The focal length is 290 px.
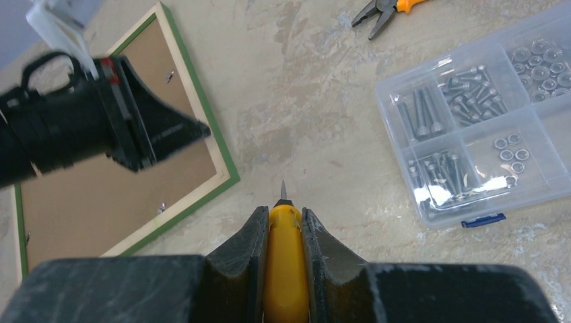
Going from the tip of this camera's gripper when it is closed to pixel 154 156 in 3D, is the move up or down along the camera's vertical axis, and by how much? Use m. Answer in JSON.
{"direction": "up", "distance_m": 0.034}

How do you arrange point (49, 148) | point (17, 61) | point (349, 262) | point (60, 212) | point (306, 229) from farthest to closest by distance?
point (17, 61) → point (60, 212) → point (49, 148) → point (306, 229) → point (349, 262)

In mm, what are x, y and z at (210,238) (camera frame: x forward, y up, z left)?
(355, -89, 98)

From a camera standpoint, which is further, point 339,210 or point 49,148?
point 339,210

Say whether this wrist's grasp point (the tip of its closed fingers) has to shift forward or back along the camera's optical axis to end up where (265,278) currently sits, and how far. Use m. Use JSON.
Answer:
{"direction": "back", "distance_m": 0.061}

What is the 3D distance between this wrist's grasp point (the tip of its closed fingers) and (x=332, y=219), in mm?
161

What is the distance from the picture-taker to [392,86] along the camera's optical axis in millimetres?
294

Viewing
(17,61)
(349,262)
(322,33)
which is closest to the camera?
(349,262)

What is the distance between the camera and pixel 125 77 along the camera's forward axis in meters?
0.240

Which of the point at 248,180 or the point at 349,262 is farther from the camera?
the point at 248,180

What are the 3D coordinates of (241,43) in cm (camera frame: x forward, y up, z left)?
(39.4, 16.5, 6.7)

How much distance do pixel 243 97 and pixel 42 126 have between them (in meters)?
0.214

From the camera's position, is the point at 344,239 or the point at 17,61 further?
the point at 17,61

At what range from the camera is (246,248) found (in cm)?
9.0

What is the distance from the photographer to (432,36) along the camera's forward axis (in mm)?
291

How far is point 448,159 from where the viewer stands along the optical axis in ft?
0.816

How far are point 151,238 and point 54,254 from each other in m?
0.214

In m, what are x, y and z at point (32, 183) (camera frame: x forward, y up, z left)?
(0.535, -0.033, 0.478)

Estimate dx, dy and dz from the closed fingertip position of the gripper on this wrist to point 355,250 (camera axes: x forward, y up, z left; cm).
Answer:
(13.7, -5.7, -6.5)

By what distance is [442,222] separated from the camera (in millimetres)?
222

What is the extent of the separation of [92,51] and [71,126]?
42.7 cm

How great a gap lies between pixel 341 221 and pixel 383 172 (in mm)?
64

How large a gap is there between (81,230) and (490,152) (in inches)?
21.15

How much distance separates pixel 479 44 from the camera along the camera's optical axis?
0.259 meters

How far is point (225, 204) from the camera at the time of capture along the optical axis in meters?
0.356

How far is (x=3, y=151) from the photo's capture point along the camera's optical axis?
19.3 cm

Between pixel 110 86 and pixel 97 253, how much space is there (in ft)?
1.000
